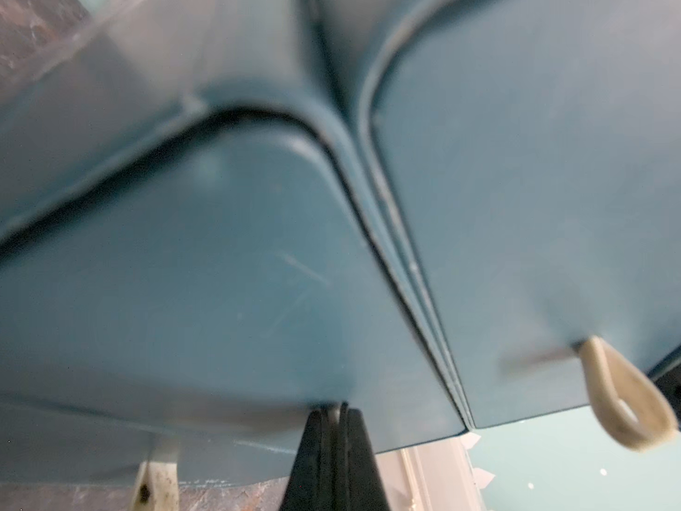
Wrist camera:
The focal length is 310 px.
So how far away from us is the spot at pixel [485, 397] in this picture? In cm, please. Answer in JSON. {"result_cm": 11.5}
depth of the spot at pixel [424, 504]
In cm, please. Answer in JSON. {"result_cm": 33.9}
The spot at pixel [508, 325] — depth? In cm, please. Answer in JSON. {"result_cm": 7.5}
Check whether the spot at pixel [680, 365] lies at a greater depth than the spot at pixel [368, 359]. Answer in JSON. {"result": true}
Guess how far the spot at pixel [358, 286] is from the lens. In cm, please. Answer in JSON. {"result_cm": 5.5}
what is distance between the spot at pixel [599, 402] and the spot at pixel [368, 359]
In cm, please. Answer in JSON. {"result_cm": 5.4}
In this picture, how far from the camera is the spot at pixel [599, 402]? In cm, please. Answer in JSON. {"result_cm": 7.5}
